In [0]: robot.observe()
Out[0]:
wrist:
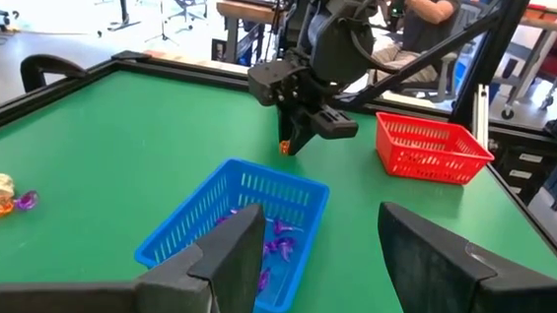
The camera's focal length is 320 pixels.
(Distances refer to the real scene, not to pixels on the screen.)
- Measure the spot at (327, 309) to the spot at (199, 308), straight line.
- About 238 millimeters.
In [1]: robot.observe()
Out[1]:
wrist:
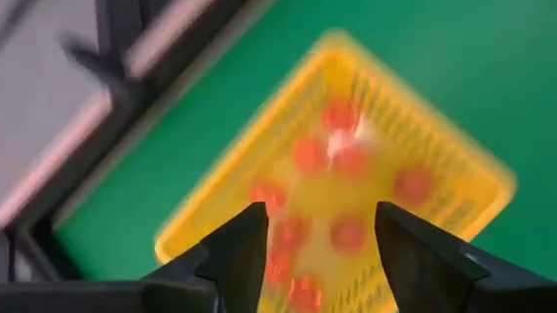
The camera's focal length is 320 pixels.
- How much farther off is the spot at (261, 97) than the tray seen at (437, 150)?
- About 71 millimeters.
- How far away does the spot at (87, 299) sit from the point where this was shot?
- About 37 millimeters.
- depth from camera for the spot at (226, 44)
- About 219 millimeters.
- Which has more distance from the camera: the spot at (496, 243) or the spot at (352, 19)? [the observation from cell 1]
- The spot at (352, 19).
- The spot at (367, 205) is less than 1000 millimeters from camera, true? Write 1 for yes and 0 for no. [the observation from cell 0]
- 1
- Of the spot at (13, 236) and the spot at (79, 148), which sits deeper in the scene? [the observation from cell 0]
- The spot at (79, 148).
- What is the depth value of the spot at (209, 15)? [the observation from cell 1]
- About 205 millimeters.
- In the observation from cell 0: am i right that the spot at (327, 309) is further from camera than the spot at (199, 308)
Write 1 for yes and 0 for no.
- 1
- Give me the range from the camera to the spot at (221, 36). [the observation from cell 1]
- About 216 millimeters.
